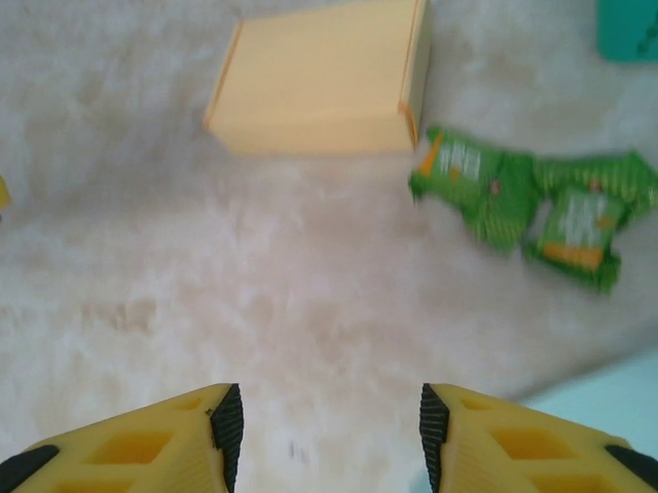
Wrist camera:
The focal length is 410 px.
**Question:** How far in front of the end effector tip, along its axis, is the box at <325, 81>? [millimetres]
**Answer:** 225 mm

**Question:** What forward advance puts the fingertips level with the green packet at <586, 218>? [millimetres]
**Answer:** 126 mm

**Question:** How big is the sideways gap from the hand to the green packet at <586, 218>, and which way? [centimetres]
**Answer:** right: 13.4 cm

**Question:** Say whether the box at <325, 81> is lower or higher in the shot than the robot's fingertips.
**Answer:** higher

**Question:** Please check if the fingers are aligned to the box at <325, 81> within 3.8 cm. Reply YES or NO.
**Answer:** NO

